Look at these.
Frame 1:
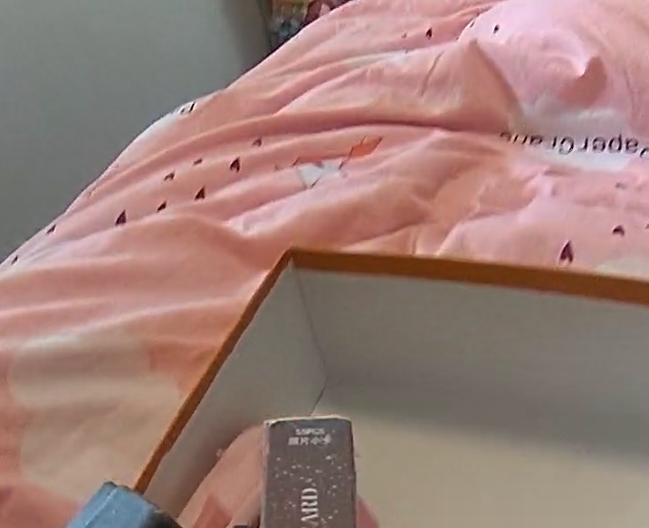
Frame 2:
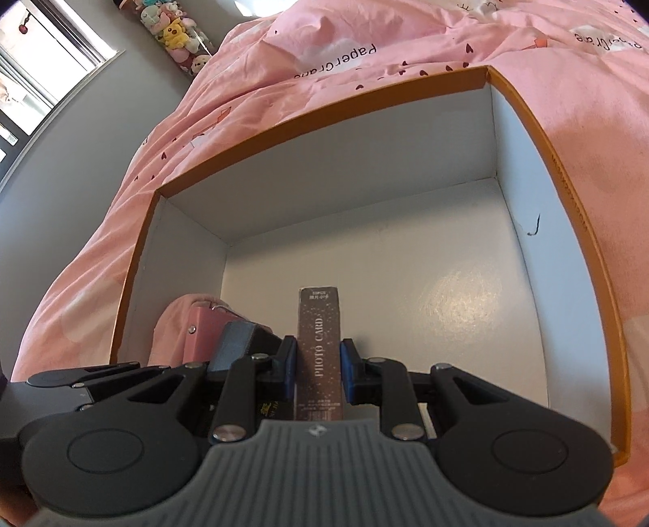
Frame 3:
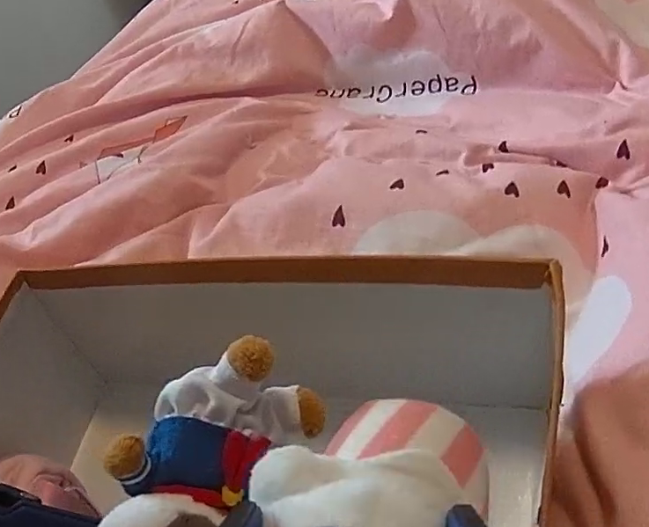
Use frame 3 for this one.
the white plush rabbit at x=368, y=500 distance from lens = 12 cm
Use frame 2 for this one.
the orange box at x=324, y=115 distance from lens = 19 cm
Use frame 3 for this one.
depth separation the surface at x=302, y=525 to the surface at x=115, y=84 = 60 cm
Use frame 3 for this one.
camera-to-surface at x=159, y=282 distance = 33 cm
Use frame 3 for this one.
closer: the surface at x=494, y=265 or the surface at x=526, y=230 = the surface at x=494, y=265
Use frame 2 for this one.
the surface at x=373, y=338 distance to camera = 23 cm
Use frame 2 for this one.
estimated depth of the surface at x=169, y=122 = 54 cm
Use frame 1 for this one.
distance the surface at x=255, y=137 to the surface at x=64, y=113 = 120 cm
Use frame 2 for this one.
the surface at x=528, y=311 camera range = 18 cm
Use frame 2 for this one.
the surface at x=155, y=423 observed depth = 5 cm
